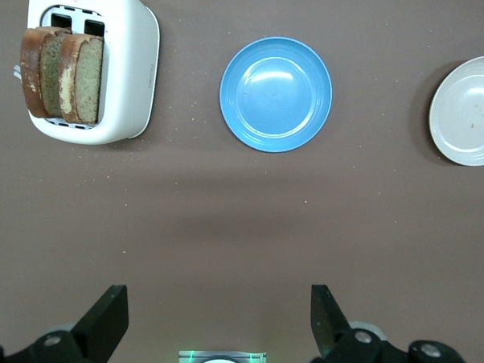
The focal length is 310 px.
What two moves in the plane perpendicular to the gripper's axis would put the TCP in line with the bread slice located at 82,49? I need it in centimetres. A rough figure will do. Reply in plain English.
It needs 17 cm to the left and 18 cm up.
